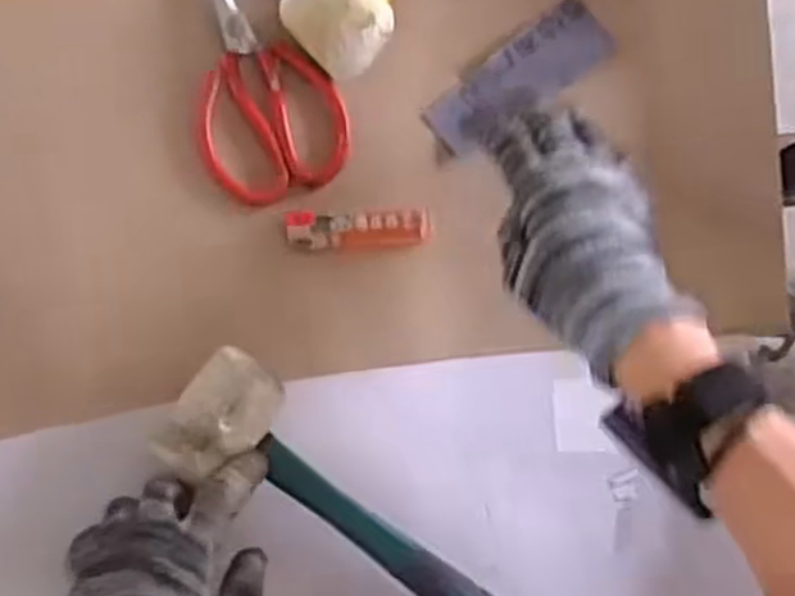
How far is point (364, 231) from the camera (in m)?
0.558
